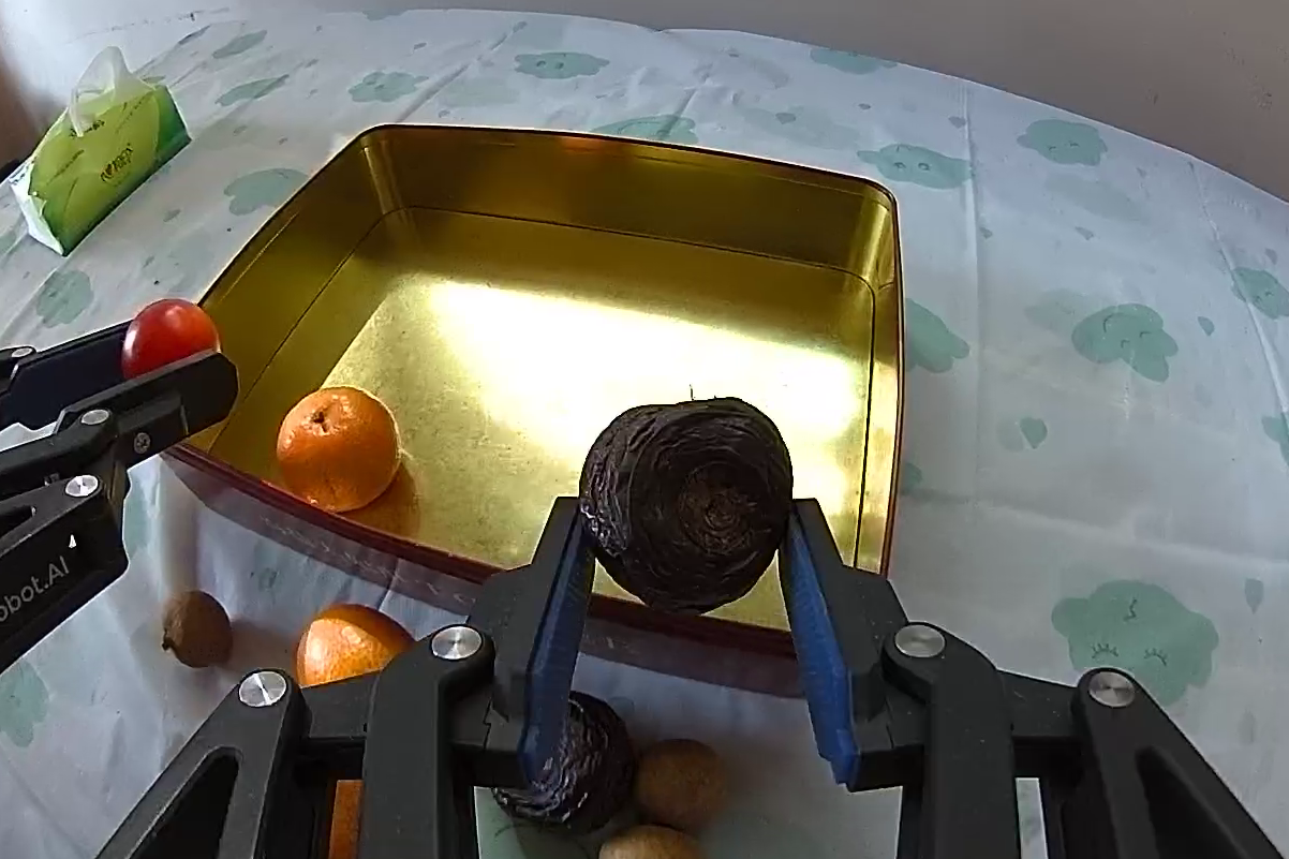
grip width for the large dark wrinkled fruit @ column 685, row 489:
36 mm
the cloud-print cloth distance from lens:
212 mm
